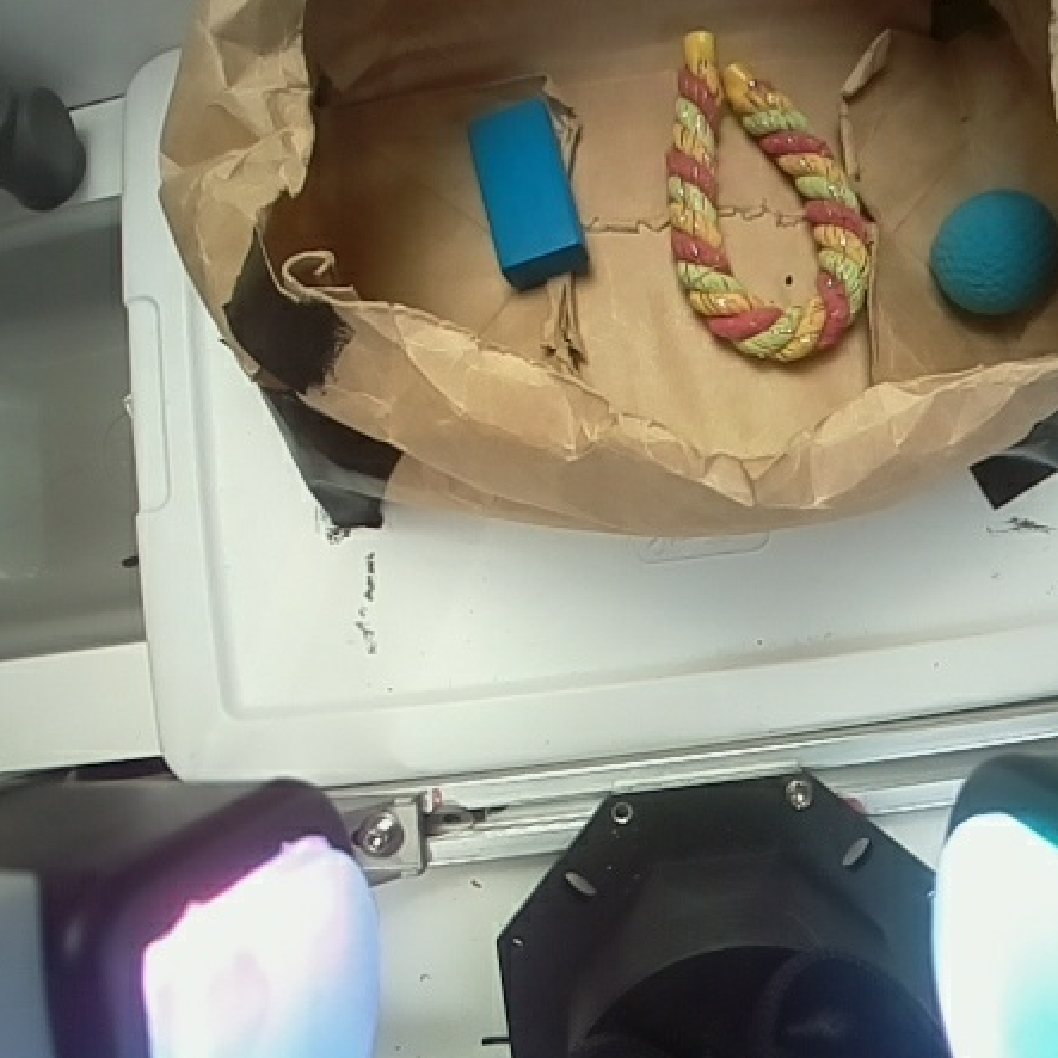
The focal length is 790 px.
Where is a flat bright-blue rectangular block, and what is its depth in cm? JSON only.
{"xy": [526, 189], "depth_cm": 26.7}
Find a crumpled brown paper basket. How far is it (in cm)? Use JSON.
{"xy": [617, 433], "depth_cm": 15.6}
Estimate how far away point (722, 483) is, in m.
0.153
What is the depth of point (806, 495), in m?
0.154
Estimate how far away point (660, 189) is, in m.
0.284
